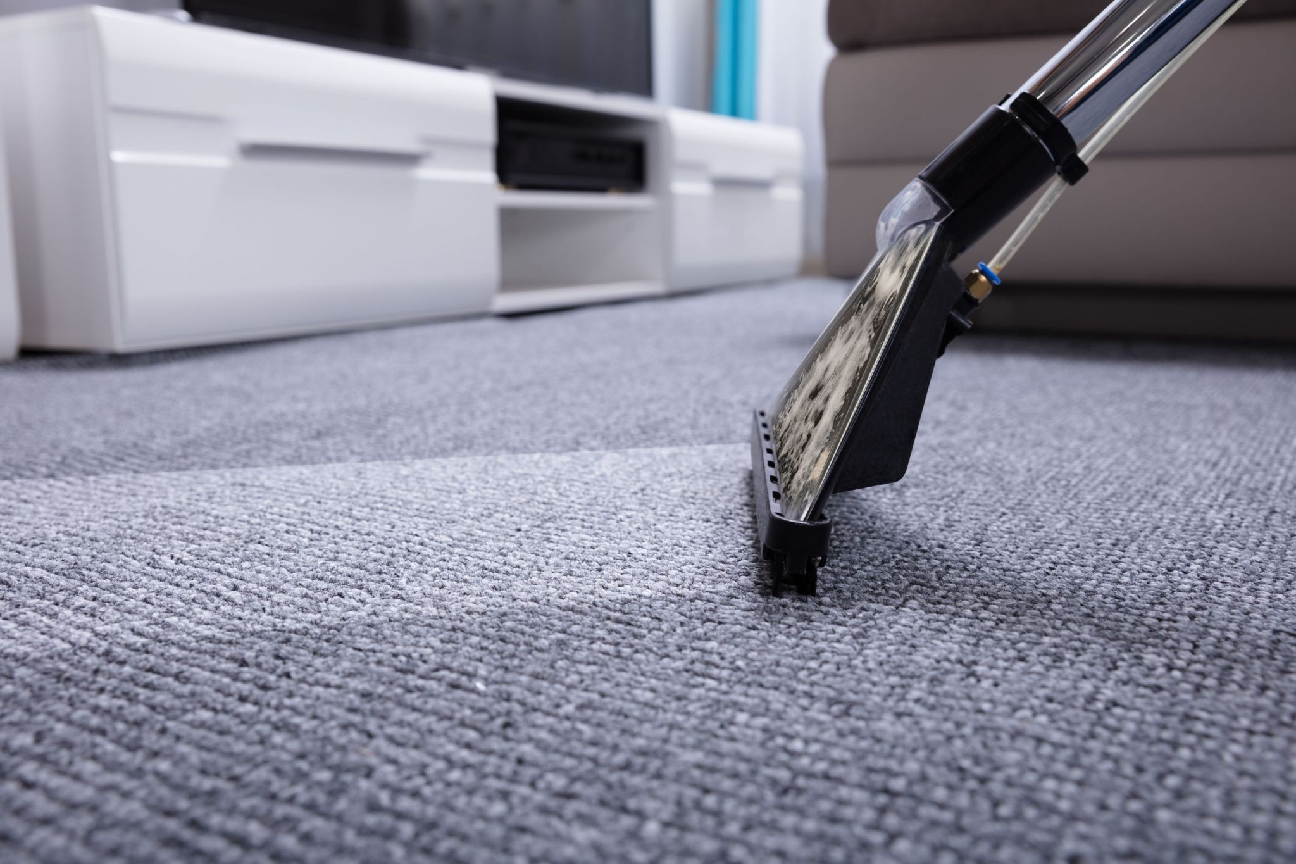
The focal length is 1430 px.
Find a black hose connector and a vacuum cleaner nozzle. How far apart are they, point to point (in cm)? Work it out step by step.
Black hose connector: pixel (1001, 166), depth ~ 67.4 cm
Vacuum cleaner nozzle: pixel (855, 398), depth ~ 67.2 cm
Gap across the image ~ 12.9 cm
Depth gap = 67.4 - 67.2 = 0.2 cm
Distance = sqrt(gap across the image**2 + depth gap**2) = sqrt(12.9**2 + 0.2**2) = 12.9 cm
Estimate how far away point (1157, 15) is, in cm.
67.5
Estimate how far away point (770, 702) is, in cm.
61.0
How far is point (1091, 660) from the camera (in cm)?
63.7
